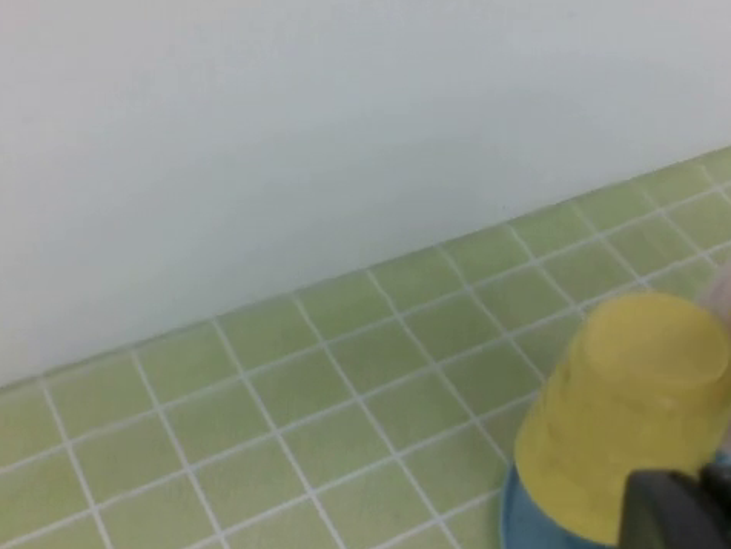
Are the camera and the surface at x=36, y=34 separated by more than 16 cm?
yes
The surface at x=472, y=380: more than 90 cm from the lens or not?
no
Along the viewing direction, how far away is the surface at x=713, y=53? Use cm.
The camera is 60.1 cm from the surface at x=713, y=53.
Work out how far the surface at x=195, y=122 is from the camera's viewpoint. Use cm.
I'd estimate 42.9 cm.
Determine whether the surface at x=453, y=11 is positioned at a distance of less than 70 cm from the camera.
yes
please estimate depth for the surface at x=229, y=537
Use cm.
Close to 45.9 cm.
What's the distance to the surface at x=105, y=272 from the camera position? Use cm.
Estimated at 47.0 cm.
